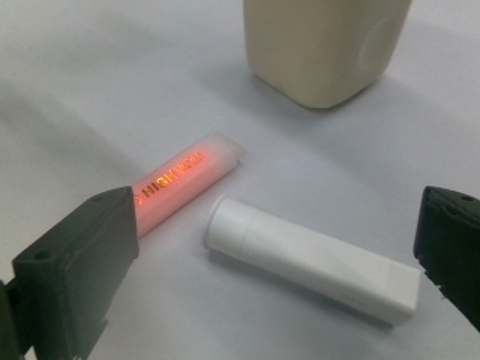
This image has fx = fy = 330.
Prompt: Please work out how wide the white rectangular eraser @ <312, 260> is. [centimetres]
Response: 2.3

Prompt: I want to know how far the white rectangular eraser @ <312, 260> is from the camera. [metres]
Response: 0.131

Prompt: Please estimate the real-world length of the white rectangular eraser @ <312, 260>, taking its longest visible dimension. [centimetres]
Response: 8.6

